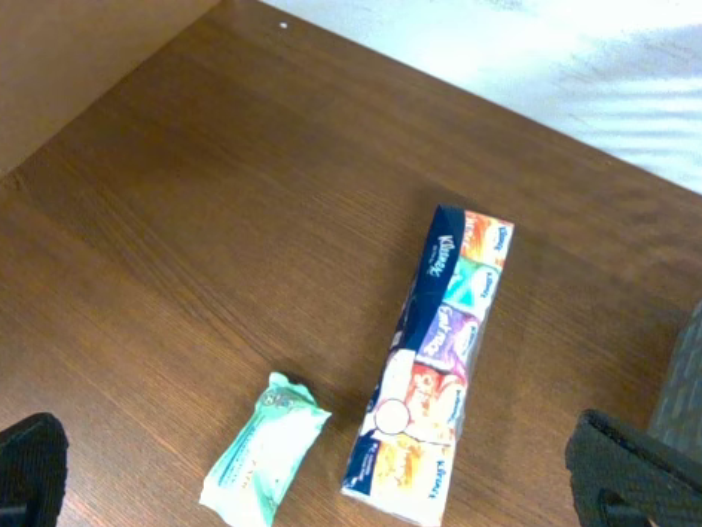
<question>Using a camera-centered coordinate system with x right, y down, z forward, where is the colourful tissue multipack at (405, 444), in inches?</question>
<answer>2.0, 5.1, 14.0</answer>
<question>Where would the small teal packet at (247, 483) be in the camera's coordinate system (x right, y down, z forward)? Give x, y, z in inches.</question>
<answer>-2.6, 6.3, 14.1</answer>
